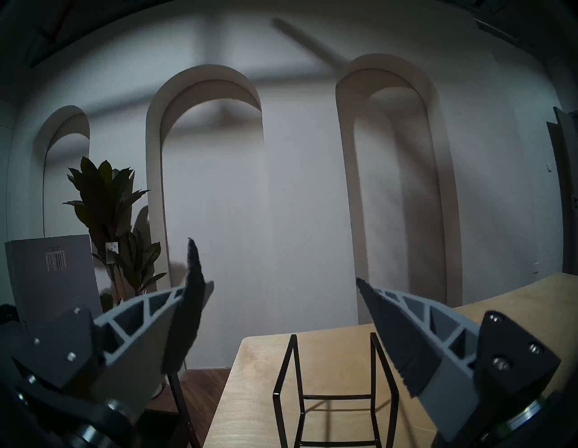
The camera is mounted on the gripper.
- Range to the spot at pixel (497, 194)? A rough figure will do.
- Depth: 1.4 m.
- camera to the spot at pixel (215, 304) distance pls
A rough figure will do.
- Close to 1.6 m.
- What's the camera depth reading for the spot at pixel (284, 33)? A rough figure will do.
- About 1.4 m.
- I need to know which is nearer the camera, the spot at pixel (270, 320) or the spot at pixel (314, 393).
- Going with the spot at pixel (314, 393).
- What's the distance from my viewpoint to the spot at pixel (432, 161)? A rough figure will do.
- About 1.6 m.
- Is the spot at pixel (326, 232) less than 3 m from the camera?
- yes
